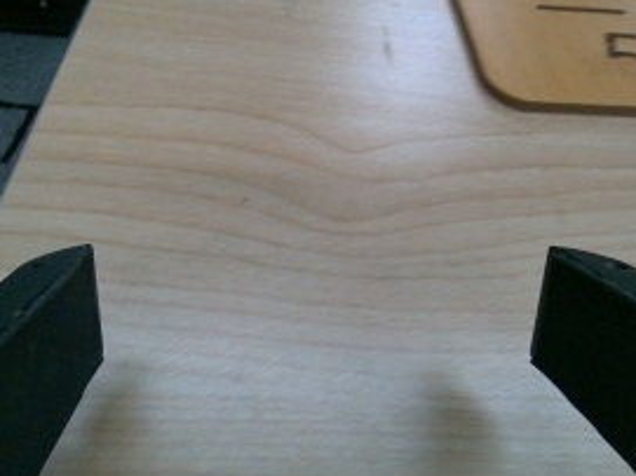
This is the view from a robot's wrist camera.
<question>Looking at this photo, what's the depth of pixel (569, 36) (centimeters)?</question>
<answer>approximately 19.0 centimeters</answer>
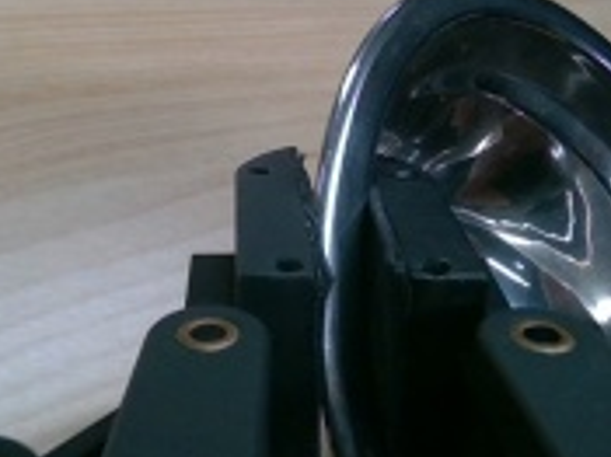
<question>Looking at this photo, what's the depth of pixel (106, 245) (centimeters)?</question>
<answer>approximately 18.1 centimeters</answer>
